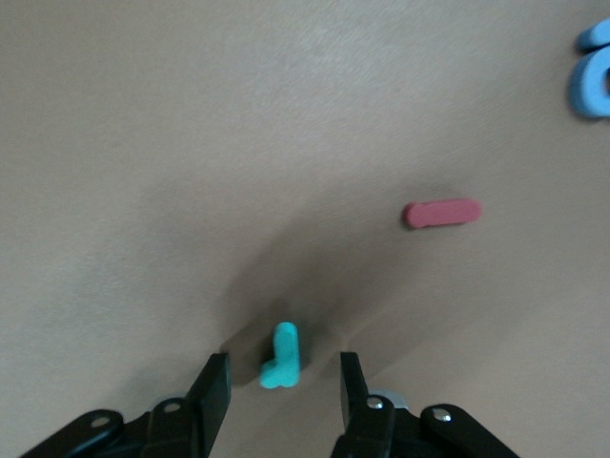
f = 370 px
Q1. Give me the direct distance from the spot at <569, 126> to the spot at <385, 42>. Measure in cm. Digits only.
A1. 8.0

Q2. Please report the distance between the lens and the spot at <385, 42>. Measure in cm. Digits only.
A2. 13.7

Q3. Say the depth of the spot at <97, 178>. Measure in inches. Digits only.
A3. 5.6

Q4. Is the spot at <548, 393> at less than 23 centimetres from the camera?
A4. Yes

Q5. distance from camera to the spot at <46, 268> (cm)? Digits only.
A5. 14.8

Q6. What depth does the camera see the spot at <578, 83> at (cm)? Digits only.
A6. 13.8

